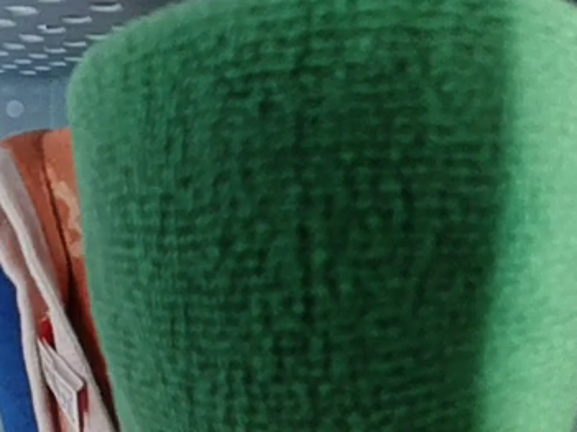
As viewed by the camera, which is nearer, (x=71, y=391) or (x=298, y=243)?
(x=298, y=243)

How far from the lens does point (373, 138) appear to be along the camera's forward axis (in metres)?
0.046

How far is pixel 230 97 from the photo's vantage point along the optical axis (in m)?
0.047

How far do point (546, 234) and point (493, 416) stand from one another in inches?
0.73

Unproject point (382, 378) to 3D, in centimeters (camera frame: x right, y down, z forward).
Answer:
(0.8, 1.5, 4.7)

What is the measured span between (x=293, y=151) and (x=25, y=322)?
135 mm

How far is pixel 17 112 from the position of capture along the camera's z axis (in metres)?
0.219

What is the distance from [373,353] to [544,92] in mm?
29

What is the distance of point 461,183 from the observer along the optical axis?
4.6cm

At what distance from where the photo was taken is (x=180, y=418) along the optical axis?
2.05 inches

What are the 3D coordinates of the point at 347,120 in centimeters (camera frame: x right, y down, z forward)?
(0.5, -0.8, 4.6)

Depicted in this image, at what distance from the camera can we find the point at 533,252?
4.8 cm

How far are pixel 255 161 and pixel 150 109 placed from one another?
12 mm

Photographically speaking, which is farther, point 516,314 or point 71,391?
point 71,391

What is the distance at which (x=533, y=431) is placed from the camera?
51 mm

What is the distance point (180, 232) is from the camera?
0.164 ft

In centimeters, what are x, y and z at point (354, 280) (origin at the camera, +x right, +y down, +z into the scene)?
(0.6, 0.5, 4.7)

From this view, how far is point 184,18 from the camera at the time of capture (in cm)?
4.8

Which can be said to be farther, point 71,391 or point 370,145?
point 71,391
